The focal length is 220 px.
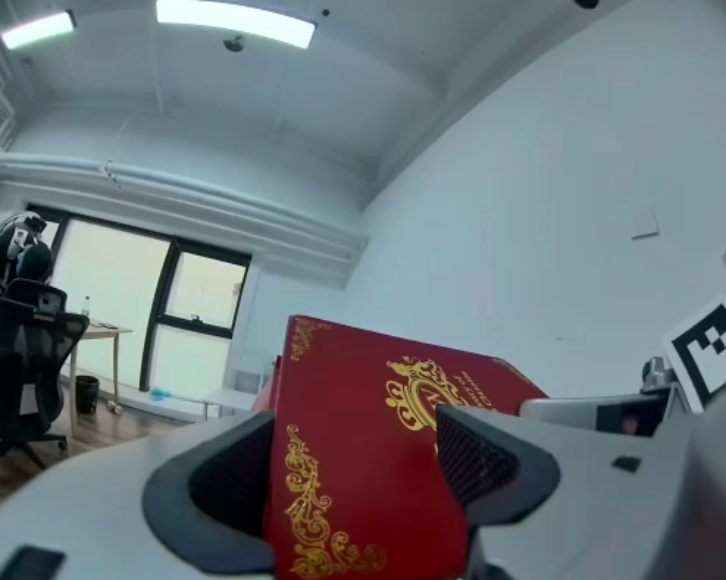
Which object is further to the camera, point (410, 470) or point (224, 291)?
point (224, 291)

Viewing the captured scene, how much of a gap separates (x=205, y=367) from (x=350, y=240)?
200.9cm

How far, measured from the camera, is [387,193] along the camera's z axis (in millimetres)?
1979

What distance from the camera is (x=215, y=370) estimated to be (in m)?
1.962

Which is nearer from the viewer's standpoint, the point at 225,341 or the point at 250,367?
the point at 250,367

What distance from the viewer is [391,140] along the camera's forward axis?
2.268 meters

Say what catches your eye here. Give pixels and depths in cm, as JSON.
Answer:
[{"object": "book", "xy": [366, 492], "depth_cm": 8.0}]

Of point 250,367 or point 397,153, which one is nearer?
point 250,367

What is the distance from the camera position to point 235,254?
2.205 meters

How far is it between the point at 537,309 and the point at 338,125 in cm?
257.4

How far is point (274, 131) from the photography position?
216.0 cm

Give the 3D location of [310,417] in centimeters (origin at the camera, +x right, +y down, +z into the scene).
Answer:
(-2.7, 6.7, 10.4)

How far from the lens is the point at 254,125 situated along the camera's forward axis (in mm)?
2091

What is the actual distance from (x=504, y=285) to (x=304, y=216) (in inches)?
62.67

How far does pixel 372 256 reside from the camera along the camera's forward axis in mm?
1942

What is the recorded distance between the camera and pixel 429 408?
0.126m

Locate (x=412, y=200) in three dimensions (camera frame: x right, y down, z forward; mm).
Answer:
(363, -660, 1553)

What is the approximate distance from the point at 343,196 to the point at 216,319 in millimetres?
1953
